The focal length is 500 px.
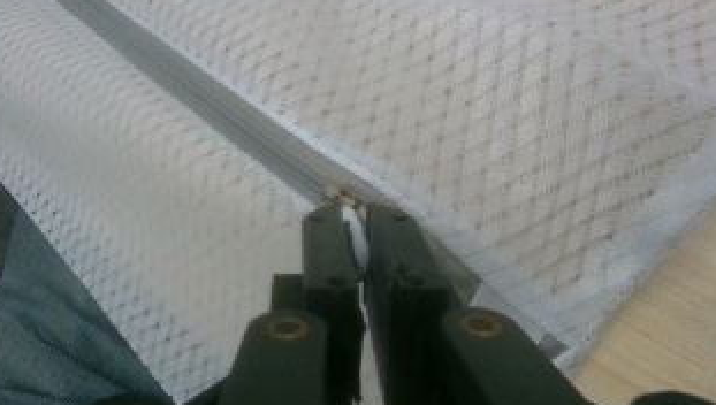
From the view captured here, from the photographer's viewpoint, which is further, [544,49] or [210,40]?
[210,40]

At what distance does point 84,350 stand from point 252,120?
0.167 m

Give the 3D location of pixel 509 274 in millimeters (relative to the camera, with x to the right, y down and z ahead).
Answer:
(42, 20, 144)

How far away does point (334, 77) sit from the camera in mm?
182

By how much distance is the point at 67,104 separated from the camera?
20.4 cm

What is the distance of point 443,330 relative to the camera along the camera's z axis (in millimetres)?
71

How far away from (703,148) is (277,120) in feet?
0.423

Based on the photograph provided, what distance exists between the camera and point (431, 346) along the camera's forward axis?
7.6 centimetres

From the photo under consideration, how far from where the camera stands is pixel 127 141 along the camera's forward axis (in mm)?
192

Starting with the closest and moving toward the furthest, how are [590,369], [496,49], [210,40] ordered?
[590,369] < [496,49] < [210,40]

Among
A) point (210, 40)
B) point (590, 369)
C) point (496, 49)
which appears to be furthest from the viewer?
point (210, 40)

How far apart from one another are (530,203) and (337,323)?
87 millimetres

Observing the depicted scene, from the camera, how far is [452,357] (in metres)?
0.067

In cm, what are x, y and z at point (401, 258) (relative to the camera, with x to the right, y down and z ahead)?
(0.7, 1.0, 8.7)

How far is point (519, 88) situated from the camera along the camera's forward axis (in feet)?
0.520

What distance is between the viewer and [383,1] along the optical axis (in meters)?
0.186

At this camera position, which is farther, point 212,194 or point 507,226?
point 212,194

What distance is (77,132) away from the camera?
0.200 meters

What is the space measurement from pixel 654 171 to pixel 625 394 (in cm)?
6.1

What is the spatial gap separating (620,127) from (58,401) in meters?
0.280

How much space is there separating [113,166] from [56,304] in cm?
12.1

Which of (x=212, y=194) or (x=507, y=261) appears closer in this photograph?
(x=507, y=261)

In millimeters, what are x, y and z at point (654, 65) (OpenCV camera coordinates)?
(85, -39, 153)
